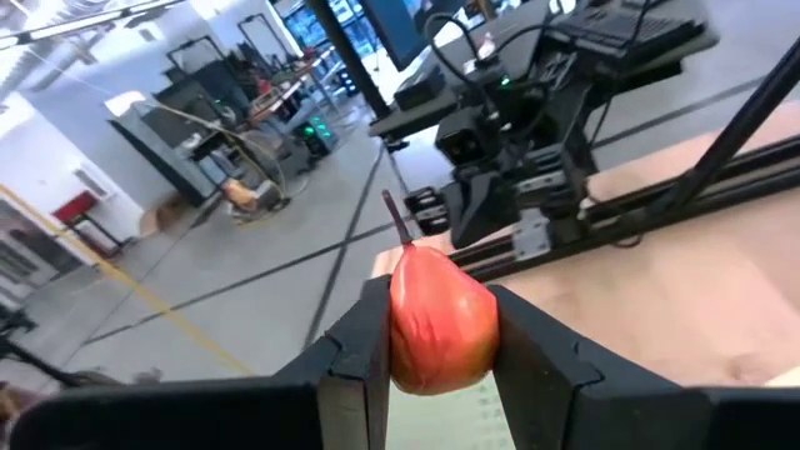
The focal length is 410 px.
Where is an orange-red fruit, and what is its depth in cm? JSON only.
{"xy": [436, 331], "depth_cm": 8.7}
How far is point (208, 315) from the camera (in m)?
3.385
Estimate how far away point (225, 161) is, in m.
5.187
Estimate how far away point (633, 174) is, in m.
0.644
